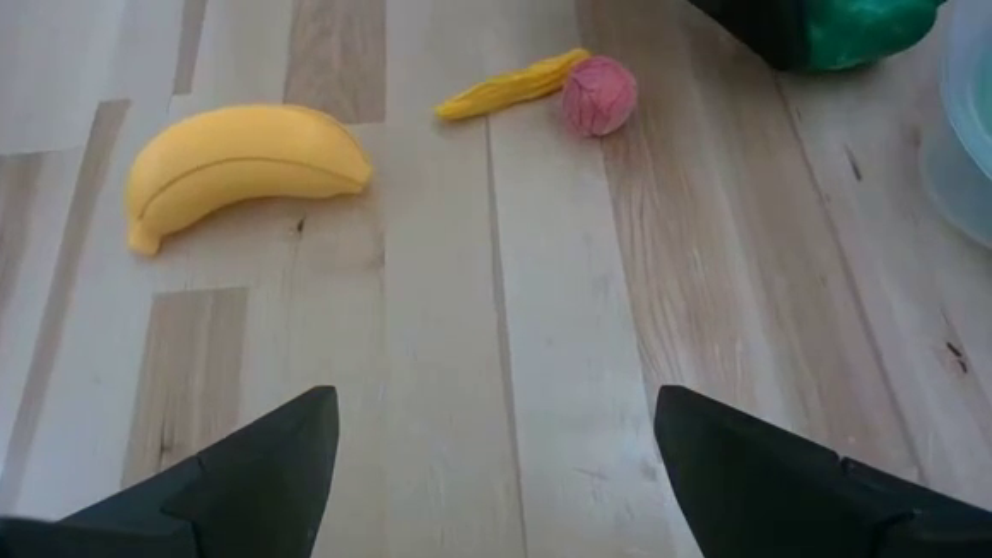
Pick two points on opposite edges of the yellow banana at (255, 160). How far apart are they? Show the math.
Physical size ≈ 8.7 cm
Opposite edges: (125, 199), (351, 132)
Apparent size = √((351 - 125)² + (199 - 132)²) = 236 px
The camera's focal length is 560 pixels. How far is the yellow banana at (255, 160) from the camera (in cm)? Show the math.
Distance from the camera = focal length × physical size / apparent size = 560 × 8.7 / 236 = 20.6 cm
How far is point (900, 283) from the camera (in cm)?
19.2
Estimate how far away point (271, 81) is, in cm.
25.0
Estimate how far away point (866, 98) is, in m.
0.223
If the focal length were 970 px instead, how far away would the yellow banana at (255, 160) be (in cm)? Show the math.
Distance from the camera = focal length × physical size / apparent size = 970 × 8.7 / 236 = 35.8 cm
